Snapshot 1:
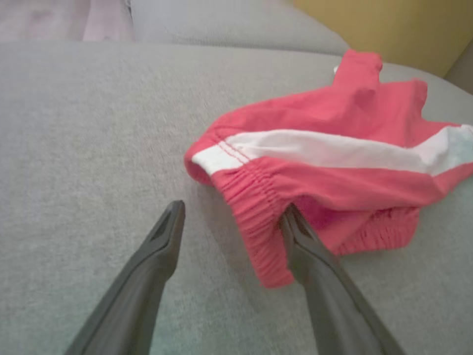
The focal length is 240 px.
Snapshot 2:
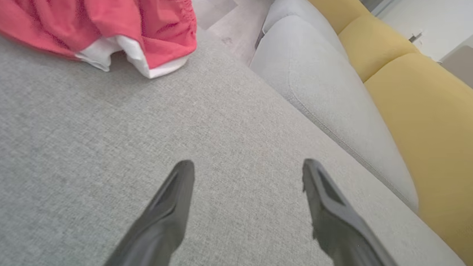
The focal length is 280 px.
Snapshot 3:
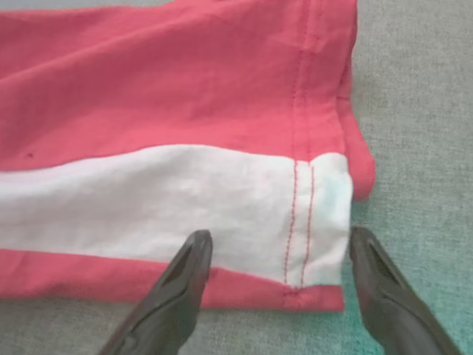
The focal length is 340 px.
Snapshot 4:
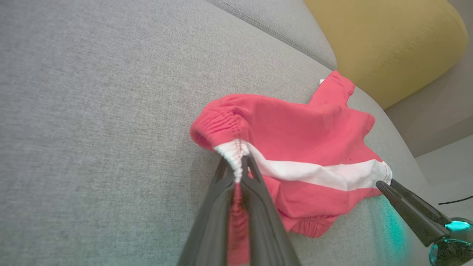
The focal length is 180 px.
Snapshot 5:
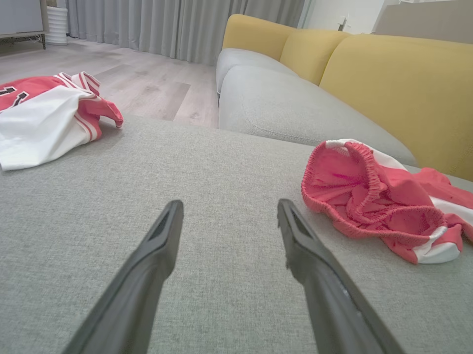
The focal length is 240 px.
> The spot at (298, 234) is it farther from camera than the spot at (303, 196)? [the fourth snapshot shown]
yes
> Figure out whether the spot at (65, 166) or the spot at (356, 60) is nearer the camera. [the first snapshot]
spot at (65, 166)
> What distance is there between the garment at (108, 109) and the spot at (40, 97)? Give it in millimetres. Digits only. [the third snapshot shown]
23
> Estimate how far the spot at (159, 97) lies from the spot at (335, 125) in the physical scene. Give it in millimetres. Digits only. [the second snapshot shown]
520
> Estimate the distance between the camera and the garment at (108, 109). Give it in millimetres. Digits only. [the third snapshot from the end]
138
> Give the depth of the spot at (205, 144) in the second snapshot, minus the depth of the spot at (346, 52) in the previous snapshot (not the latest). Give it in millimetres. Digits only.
-488
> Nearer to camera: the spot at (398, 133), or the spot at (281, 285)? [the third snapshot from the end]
spot at (281, 285)
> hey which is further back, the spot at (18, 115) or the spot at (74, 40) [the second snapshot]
spot at (74, 40)
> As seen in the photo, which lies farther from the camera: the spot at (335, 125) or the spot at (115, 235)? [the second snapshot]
spot at (335, 125)
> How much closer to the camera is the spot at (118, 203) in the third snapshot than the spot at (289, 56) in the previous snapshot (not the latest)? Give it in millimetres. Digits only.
215
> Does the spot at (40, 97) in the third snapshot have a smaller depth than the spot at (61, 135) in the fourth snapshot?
no
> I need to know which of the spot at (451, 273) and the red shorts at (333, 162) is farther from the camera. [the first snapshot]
spot at (451, 273)
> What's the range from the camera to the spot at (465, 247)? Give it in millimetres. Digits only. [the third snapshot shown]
103
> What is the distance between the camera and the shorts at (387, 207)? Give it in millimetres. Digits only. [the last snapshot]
248
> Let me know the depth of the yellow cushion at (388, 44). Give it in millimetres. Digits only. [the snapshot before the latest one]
590
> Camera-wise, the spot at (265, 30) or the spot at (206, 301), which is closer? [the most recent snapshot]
spot at (206, 301)
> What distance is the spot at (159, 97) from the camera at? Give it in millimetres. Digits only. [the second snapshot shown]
230
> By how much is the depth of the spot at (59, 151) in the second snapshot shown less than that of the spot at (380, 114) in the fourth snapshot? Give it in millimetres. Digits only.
332
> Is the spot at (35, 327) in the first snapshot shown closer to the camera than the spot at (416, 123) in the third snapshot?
yes
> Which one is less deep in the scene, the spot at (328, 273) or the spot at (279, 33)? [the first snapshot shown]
spot at (328, 273)
